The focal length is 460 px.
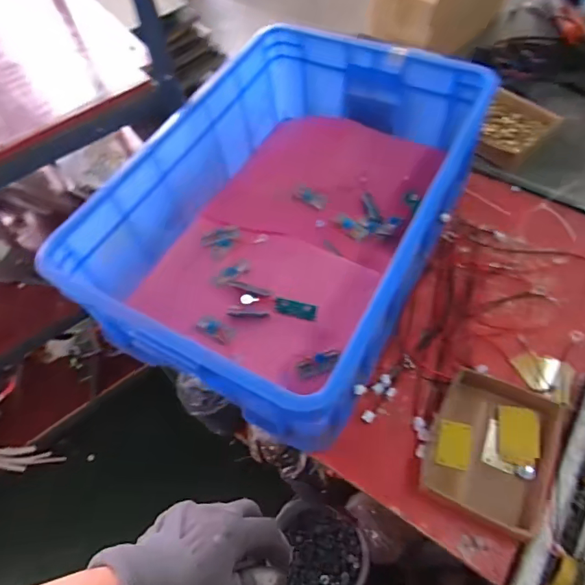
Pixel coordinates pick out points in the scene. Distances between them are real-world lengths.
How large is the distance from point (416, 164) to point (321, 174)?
0.169 metres

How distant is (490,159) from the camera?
0.903 meters

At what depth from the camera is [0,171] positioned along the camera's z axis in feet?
2.515

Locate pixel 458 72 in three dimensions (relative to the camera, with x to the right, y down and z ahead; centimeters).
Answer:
(26.1, -34.7, 73.1)

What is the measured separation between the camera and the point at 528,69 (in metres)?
1.037

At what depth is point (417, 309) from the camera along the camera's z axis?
73.6 cm

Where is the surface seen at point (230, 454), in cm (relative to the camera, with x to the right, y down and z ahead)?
(-17.3, 45.3, 129.9)

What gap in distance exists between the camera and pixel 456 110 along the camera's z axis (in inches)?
30.35

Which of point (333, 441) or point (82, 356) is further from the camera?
point (82, 356)

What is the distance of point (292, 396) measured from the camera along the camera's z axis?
1.559ft

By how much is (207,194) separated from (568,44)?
86.1cm

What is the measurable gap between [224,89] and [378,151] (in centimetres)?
29.2

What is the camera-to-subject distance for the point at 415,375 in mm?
672

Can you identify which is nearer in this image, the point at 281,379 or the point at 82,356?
the point at 281,379

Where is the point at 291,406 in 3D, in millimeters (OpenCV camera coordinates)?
(-1, 116, 474)

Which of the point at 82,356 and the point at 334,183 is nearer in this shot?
the point at 334,183

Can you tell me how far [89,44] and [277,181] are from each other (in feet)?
2.412

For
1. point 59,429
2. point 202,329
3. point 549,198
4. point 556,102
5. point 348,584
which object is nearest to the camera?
point 202,329

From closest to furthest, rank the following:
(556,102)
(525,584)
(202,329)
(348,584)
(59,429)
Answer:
(525,584), (202,329), (556,102), (348,584), (59,429)

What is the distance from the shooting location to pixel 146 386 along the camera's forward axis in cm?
133.1

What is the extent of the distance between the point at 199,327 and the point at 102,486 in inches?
32.87

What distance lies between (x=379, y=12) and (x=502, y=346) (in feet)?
2.457

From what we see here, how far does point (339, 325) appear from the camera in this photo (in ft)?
2.253
